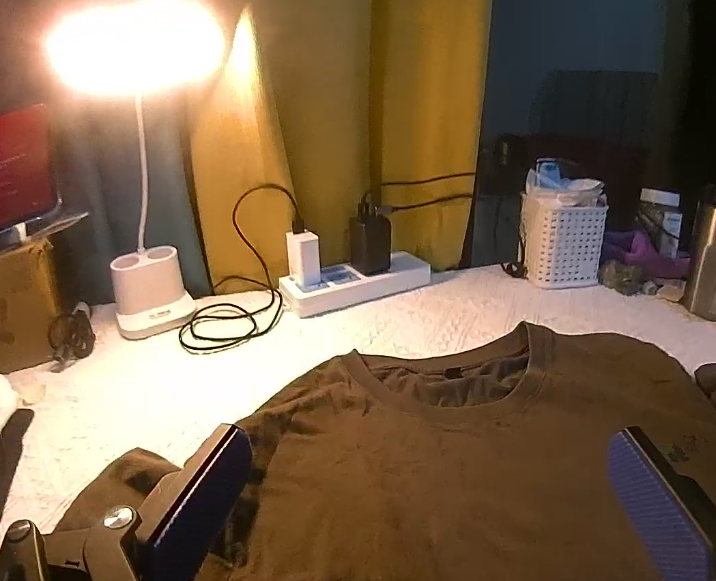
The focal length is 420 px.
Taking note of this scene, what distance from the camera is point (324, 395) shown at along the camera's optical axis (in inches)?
12.83

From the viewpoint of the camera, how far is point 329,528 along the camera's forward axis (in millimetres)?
219

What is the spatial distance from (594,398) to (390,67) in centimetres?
42.1

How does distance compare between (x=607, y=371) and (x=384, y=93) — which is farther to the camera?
(x=384, y=93)

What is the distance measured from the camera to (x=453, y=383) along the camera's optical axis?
0.338 metres

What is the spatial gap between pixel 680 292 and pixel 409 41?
0.483 metres

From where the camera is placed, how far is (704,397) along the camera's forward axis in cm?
25.6

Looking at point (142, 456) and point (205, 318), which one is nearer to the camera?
point (142, 456)

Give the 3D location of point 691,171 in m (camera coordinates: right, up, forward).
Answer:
(0.828, 0.324, 0.791)

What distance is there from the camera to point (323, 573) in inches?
7.47

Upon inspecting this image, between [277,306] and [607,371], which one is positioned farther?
[277,306]

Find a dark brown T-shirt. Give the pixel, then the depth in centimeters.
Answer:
[454, 494], 23.8 centimeters

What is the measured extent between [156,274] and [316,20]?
343mm

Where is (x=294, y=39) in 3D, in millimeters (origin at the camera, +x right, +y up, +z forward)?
(-80, 274, 401)

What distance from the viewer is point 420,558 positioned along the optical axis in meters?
0.197

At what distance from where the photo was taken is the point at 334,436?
0.294 meters

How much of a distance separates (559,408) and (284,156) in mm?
383

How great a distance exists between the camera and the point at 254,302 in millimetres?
516
